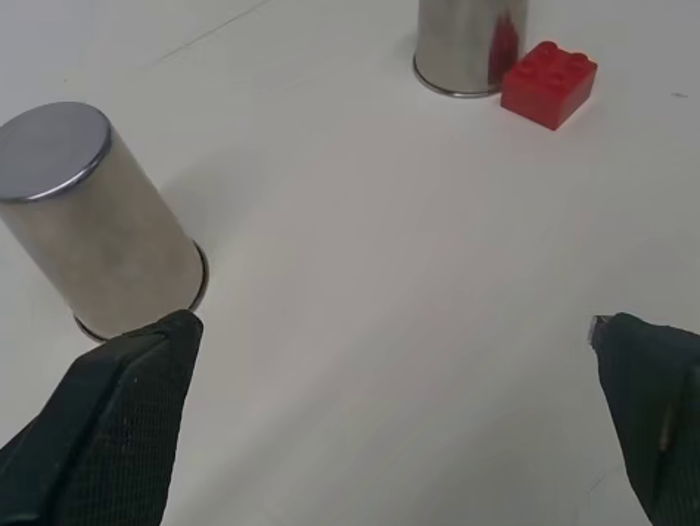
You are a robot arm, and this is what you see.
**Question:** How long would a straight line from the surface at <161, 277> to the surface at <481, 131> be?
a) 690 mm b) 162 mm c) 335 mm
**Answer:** b)

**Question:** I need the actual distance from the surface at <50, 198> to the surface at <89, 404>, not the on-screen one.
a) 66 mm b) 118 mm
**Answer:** b)

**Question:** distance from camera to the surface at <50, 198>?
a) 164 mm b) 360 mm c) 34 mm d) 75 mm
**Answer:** a)

